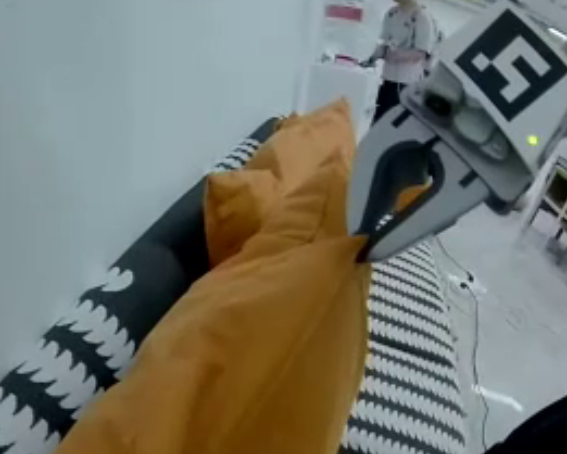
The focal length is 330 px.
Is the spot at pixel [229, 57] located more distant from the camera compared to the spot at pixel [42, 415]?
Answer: yes
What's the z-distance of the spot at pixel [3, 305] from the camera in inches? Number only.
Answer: 7.9
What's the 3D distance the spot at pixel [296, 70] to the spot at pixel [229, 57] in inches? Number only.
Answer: 43.1
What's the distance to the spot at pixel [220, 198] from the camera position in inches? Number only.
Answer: 16.6
